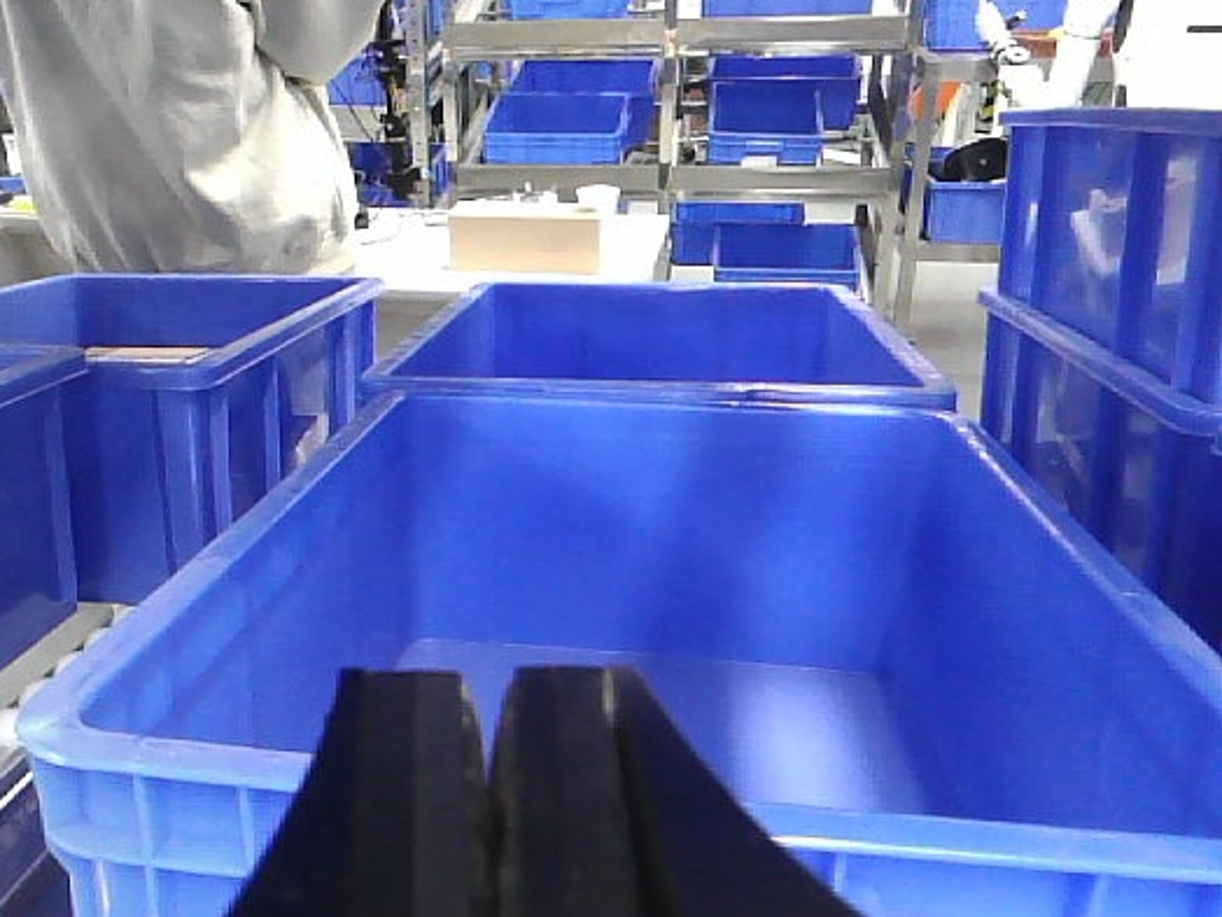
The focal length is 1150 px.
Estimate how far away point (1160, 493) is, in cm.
65.1
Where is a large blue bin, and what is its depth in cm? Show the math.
Position in the image: (1115, 190)
Opposite edges: (1110, 110), (1110, 348)
Size in pixels = 348 − 110 = 238 px
Real size ≈ 15.6 cm
Distance = focal length × real size ÷ size in pixels = 1150 × 15.6 ÷ 238 = 75.4 cm
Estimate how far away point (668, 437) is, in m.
0.617
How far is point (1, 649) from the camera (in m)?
0.674
